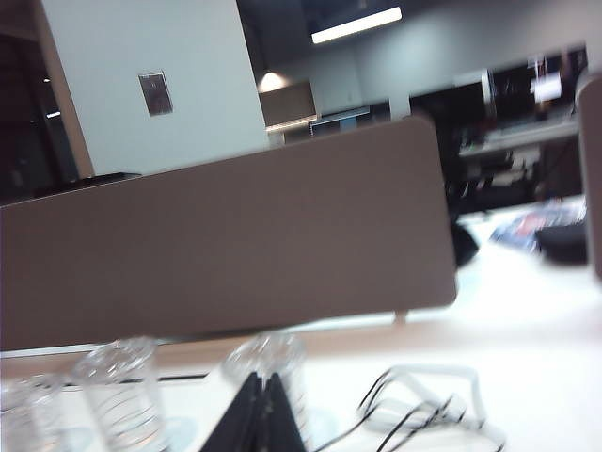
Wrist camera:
- Work out how far left or right the cup seen at <118, 377> is from the claw. [cm]
- left 19.8 cm
- How deep is the cup seen at <118, 377> relative to the fingertips, in the gripper's pointing direction? [cm]
- approximately 24.1 cm
